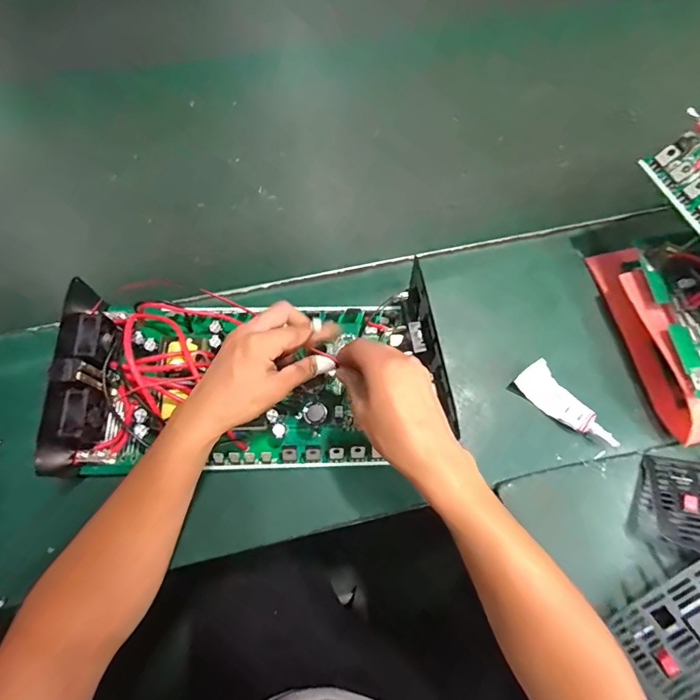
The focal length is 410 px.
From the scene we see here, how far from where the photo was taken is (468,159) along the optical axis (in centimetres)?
76.5

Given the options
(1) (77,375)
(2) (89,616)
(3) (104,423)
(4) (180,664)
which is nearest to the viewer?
(2) (89,616)

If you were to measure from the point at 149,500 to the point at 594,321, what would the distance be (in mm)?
513

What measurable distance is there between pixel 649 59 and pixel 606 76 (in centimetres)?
5.7

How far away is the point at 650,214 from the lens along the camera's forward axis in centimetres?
54.8

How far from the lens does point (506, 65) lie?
27.46 inches

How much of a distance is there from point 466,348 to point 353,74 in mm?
504

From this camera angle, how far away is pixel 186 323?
473 millimetres

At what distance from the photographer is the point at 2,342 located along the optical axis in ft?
1.520

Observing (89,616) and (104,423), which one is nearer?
(89,616)

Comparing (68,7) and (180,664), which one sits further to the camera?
(68,7)

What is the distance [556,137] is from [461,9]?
0.258m

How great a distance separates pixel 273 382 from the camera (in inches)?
14.19

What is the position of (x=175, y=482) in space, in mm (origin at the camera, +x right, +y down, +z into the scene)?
(-151, 114, 354)

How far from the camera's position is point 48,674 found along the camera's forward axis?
1.033 ft

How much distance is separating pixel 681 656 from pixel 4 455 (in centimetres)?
67.9

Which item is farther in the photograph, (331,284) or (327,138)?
(327,138)

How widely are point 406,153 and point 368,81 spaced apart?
135 mm

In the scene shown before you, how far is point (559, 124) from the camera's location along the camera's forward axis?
710 millimetres

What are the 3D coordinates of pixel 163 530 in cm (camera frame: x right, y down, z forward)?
(-16.4, 15.9, 36.1)

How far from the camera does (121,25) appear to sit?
865mm

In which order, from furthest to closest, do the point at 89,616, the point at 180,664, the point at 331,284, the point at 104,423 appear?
the point at 180,664 → the point at 331,284 → the point at 104,423 → the point at 89,616

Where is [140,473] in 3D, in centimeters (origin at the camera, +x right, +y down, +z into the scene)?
(-18.2, 10.7, 35.6)
